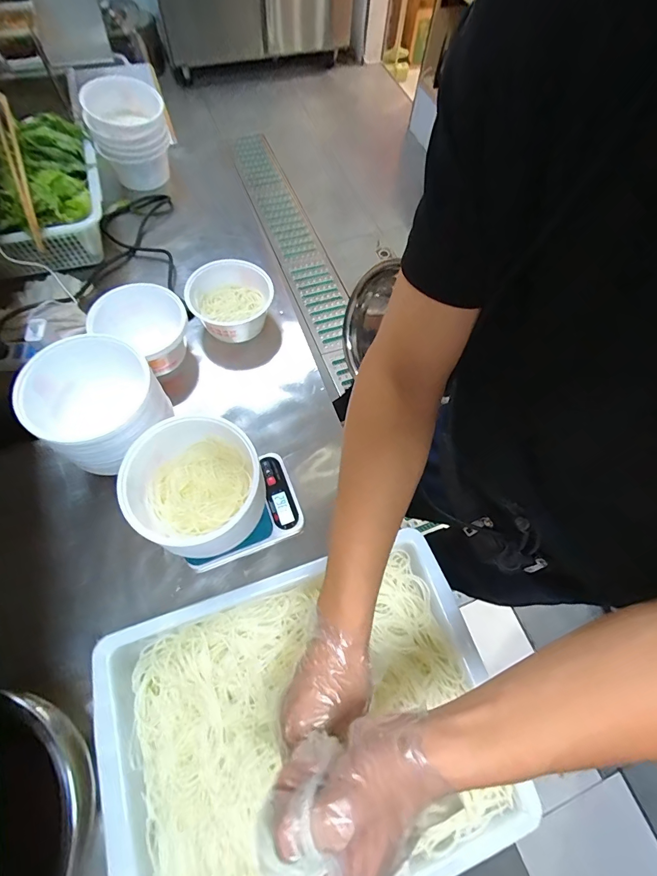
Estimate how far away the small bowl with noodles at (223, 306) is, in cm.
77.5
